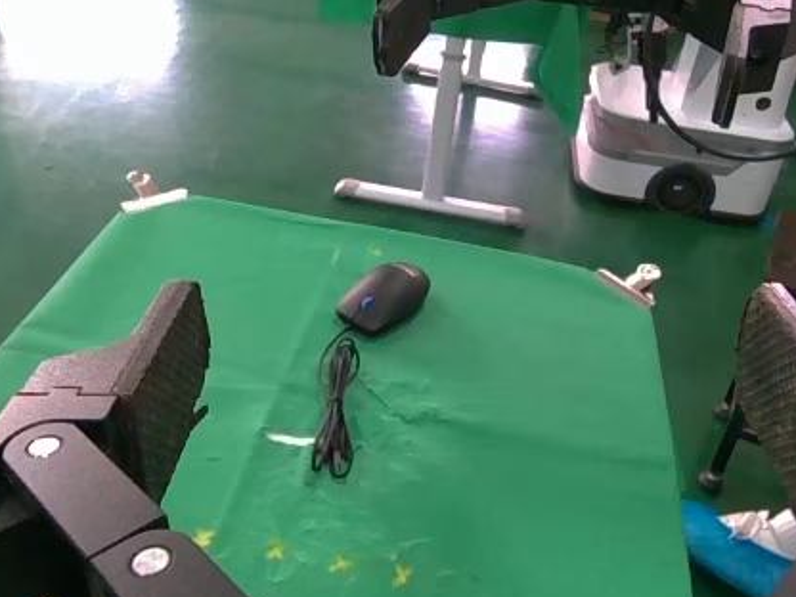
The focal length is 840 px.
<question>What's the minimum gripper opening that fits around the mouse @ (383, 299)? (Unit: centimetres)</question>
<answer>5.7 cm</answer>
